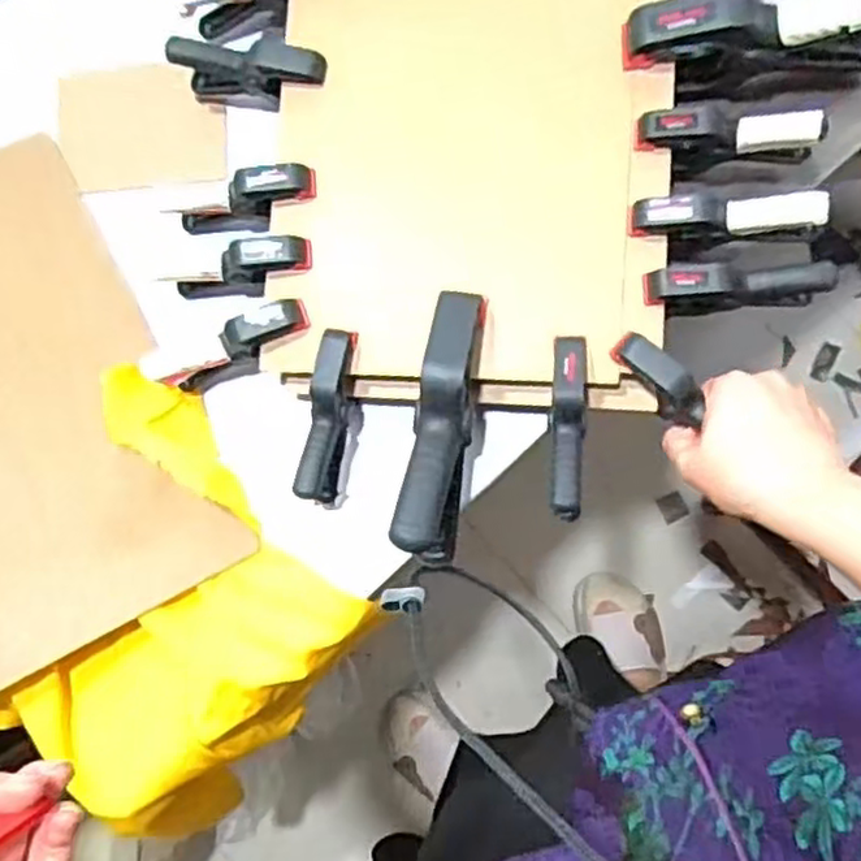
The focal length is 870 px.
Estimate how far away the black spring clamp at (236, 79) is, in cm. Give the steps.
Endpoints: (168, 61), (326, 61)
Physical size ≈ 11.3 cm
Size in pixels = 326 - 168 = 158 px
Depth = focal length * physical size / size in pixels = 870 * 11.3 / 158 = 62.2 cm
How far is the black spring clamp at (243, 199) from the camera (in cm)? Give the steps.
Endpoints: (190, 235), (307, 167)
Physical size ≈ 9.6 cm
Size in pixels = sqrt((307 - 190)^2 + (235 - 167)^2) = 135 px
Depth = focal length * physical size / size in pixels = 870 * 9.6 / 135 = 61.9 cm
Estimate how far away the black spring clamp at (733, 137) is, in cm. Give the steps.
Endpoints: (637, 148), (828, 121)
Physical size ≈ 12.7 cm
Size in pixels = sqrt((828 - 637)^2 + (148 - 121)^2) = 193 px
Depth = focal length * physical size / size in pixels = 870 * 12.7 / 193 = 57.2 cm
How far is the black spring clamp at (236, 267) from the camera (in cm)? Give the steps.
Endpoints: (177, 282), (311, 267)
Physical size ≈ 9.4 cm
Size in pixels = sqrt((311 - 177)^2 + (282 - 267)^2) = 135 px
Depth = focal length * physical size / size in pixels = 870 * 9.4 / 135 = 60.6 cm
